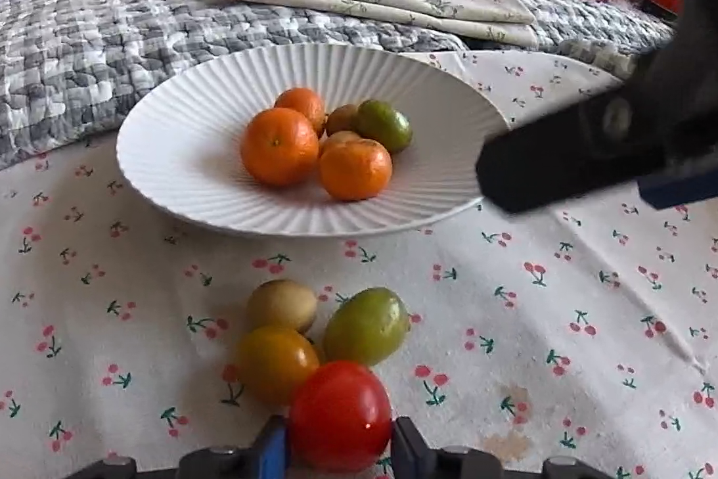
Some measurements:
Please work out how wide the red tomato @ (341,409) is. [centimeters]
3.1 centimeters
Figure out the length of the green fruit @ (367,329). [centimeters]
3.7 centimeters
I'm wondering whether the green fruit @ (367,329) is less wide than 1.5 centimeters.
no
